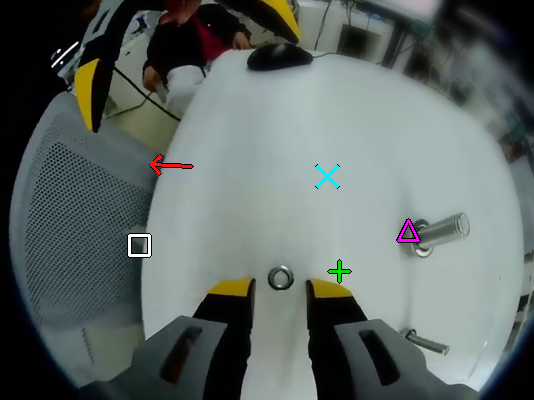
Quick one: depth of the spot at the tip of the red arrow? Approx. 0.157 metres
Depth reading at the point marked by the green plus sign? Approx. 0.122 metres
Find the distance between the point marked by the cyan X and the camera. Approx. 0.149 metres
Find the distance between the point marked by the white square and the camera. Approx. 0.138 metres
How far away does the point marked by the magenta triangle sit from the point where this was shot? Approx. 0.122 metres
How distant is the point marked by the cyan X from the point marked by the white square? Approx. 0.194 metres
